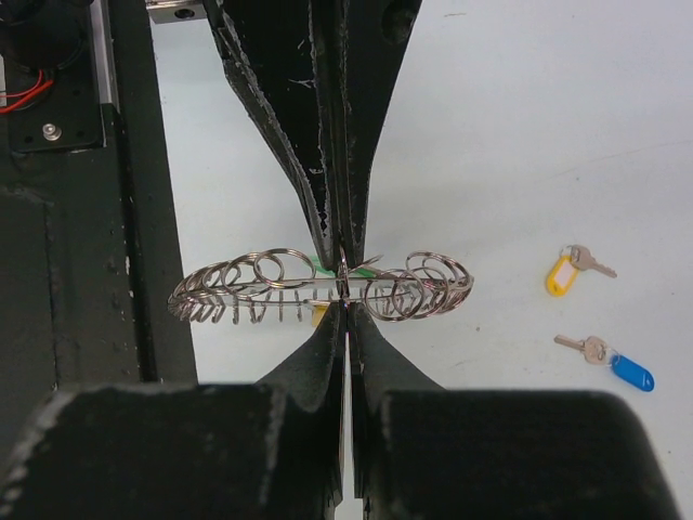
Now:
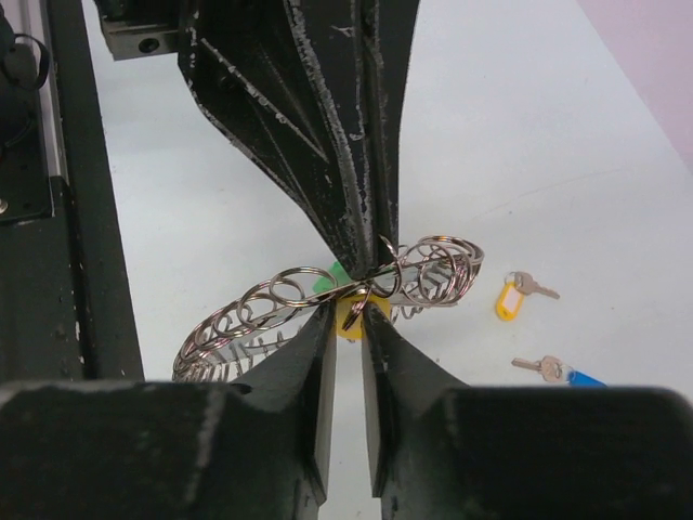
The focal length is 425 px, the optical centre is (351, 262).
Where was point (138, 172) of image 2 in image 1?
[188, 105]
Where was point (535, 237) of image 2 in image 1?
[600, 209]
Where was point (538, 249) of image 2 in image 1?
[602, 222]
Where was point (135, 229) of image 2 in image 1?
[184, 165]
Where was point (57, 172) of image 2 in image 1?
[109, 99]
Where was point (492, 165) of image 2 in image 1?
[565, 123]
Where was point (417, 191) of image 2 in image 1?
[478, 147]
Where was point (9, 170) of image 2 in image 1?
[62, 94]
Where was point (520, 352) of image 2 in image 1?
[564, 329]
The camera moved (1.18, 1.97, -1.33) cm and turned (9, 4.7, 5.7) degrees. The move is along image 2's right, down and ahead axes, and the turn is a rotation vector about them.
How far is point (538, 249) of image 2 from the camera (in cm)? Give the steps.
Match in image 1: (602, 222)
Lens distortion: small
Corrected for the turn = (602, 222) rotated by (-9, -4.7, -5.7) degrees = (554, 267)
Disparity in y = 267 − 249 = 18 px
Pixels from centre = 267 − 262 = 5 px
Depth = (focal length × move down − pixels from centre × move ahead) ÷ disparity = (425 × 1.97 − 5 × (-1.33)) ÷ 18 = (837.25 − (-6.65)) ÷ 18 = 843.9 ÷ 18 = 46.9 cm
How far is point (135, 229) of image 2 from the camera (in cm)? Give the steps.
Match in image 1: (184, 165)
Lens distortion: small
Corrected for the turn = (184, 165) rotated by (-9, -4.7, -5.7) degrees = (140, 250)
Disparity in y = 250 − 229 = 21 px
Pixels from centre = 250 − 262 = -12 px
Depth = (focal length × move down − pixels from centre × move ahead) ÷ disparity = (425 × 1.97 − (-12) × (-1.33)) ÷ 21 = (837.25 − 15.96) ÷ 21 = 821.29 ÷ 21 = 39.1 cm
